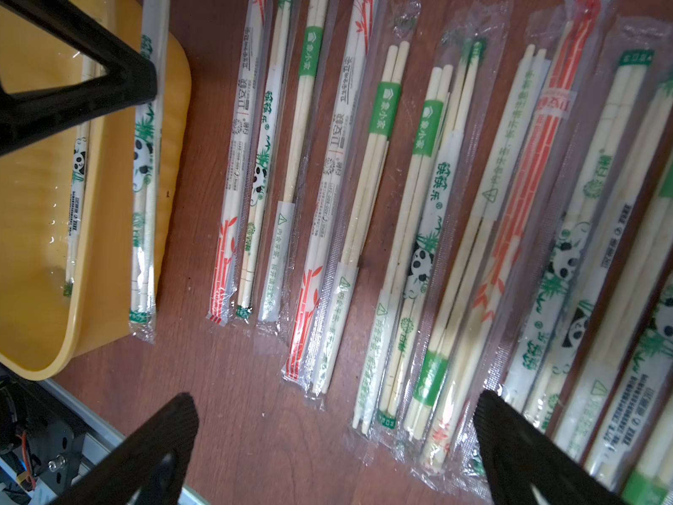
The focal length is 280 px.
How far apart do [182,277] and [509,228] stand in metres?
0.217

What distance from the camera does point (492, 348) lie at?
0.144 m

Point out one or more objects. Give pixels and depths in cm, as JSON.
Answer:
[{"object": "shallow yellow tray", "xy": [13, 263], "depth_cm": 24.8}]

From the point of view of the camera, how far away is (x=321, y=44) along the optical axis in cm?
16.7

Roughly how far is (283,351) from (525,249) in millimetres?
151

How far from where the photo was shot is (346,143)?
0.541 ft

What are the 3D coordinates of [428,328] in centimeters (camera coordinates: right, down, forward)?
(5.0, 3.8, 15.3)

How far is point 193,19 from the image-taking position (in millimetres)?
196

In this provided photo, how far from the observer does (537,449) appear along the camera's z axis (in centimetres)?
7.4

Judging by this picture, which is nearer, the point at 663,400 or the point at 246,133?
the point at 663,400

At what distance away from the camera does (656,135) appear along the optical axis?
11.7 cm

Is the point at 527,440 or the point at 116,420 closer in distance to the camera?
the point at 527,440

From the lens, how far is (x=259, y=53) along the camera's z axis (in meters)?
0.179

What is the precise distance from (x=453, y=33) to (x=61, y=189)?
0.329 meters

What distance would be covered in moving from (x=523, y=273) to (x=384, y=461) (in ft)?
0.417

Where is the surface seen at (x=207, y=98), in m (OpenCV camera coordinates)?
(-0.091, -0.101, 0.199)

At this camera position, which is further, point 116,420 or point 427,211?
point 116,420

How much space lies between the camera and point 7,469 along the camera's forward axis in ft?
0.957
